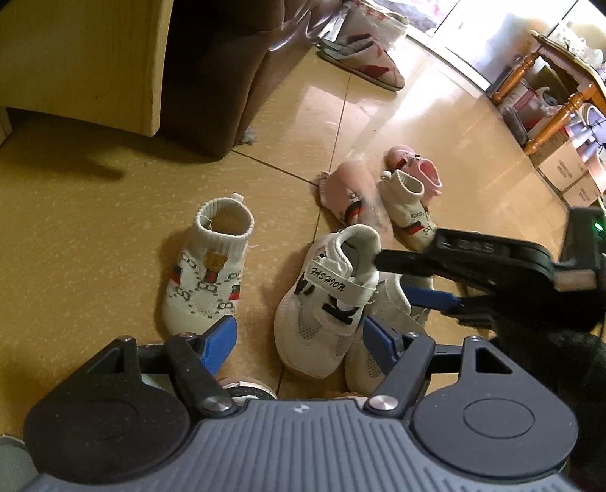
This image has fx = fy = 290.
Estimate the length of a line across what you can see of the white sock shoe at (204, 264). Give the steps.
Real size ≈ 5.8 cm
Opposite edges: (177, 259), (243, 272)
Size in the image = √((243 − 177)² + (272 − 259)²) = 67 px
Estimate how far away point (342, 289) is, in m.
0.23
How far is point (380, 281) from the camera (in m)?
0.25
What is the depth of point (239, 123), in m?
0.31
